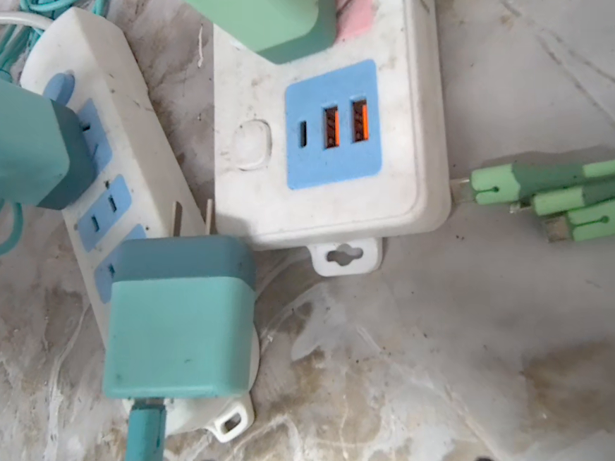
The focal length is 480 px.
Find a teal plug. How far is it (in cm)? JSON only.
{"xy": [183, 290], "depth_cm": 14.5}
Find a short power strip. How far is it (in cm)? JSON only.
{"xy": [329, 125], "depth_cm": 15.0}
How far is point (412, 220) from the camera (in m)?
0.14
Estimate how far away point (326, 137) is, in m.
0.15
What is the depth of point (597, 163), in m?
0.13
